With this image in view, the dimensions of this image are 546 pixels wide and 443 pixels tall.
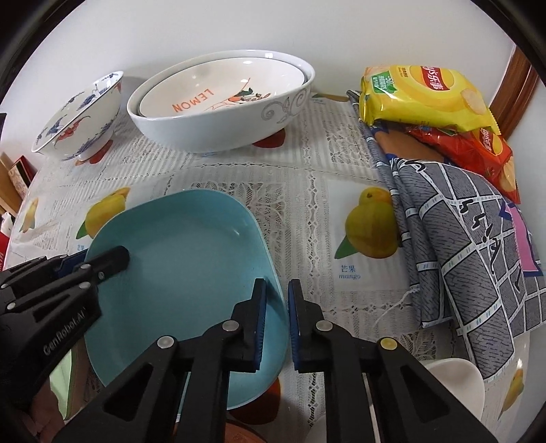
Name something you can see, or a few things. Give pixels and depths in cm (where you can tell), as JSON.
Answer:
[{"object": "large white bowl", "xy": [222, 133], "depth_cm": 14.5}, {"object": "blue-and-white crane bowl", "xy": [78, 116]}, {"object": "white dish", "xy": [454, 385]}, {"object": "folded grey cloth", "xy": [460, 239]}, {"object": "blue rounded-square plate", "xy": [181, 239], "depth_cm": 14.5}]

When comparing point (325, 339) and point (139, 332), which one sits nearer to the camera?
point (325, 339)

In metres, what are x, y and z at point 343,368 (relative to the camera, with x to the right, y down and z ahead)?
(0.021, 0.043, 0.054)

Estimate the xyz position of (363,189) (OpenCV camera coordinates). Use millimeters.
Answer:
(76, -38, 173)

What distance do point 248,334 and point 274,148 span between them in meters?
0.17

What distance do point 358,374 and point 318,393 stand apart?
3.26 inches

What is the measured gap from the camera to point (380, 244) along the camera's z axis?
0.15m

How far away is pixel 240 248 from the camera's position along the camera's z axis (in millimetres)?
143

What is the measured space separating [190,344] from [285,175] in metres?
0.15

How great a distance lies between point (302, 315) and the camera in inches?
3.35

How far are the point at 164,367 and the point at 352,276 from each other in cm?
13.0

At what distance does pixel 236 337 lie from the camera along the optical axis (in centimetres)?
7.2

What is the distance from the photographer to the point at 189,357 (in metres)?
0.06

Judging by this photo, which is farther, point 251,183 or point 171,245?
point 251,183

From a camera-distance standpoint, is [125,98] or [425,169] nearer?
[425,169]

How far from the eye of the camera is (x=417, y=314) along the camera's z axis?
0.12 metres

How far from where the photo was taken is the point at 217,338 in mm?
68

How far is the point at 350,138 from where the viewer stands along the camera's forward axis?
21.2cm
